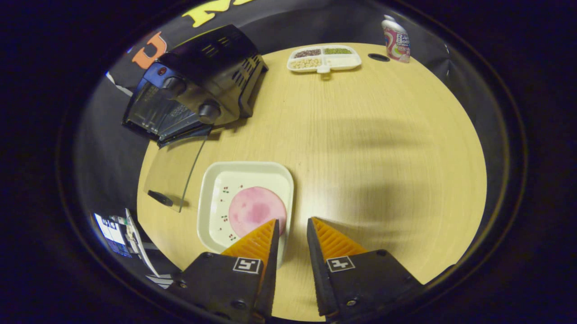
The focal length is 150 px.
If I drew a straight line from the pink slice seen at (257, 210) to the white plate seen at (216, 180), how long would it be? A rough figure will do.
about 94 millimetres
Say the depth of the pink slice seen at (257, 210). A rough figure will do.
about 158 millimetres
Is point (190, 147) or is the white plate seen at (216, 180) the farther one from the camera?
point (190, 147)
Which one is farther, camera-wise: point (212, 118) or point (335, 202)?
point (212, 118)
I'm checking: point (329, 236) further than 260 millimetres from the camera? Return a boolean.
false
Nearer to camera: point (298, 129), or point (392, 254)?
point (392, 254)
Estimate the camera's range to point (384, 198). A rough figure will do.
about 122 millimetres
